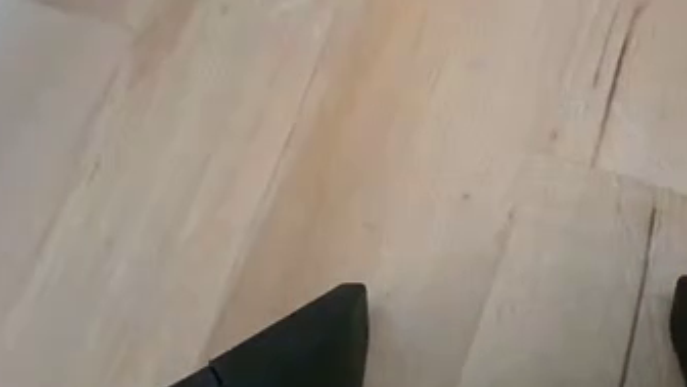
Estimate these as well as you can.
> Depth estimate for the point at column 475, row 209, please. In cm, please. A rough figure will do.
12 cm
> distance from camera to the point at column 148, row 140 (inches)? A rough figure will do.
5 in
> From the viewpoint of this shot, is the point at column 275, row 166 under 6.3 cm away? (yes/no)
no
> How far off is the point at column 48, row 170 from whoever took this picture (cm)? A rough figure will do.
14 cm
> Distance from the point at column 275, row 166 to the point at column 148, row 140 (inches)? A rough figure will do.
1 in
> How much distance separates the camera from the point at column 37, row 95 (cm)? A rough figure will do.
15 cm
